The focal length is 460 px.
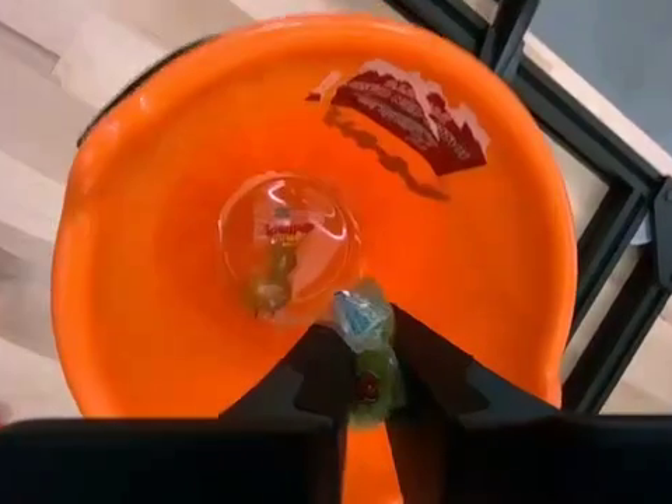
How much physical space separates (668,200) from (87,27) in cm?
36.7

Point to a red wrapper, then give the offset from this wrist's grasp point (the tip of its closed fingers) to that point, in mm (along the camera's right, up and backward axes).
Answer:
[401,104], offset (16, 73, -60)

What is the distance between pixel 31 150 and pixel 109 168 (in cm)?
15.5

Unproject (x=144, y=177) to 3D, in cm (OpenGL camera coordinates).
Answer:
(-6.0, 2.3, -14.0)

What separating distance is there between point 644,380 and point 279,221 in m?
0.308

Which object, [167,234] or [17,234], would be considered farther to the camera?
[17,234]

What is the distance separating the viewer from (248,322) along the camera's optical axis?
0.253m

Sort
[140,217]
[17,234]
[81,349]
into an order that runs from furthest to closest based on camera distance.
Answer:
[17,234], [140,217], [81,349]

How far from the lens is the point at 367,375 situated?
85 millimetres

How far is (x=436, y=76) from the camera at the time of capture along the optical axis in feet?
0.473

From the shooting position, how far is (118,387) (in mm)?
134

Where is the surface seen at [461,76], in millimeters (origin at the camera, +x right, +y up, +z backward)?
(39, 55, -142)

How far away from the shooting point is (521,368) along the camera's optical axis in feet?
0.557

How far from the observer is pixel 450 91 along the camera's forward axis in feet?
0.488

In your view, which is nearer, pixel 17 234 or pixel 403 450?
pixel 403 450

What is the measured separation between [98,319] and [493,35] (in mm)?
248

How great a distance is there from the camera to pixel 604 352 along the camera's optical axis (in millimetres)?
328

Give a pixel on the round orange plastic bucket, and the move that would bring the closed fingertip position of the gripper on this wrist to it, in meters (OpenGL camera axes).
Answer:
(163,182), offset (-0.070, 0.042, -0.049)

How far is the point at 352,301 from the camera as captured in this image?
94 mm
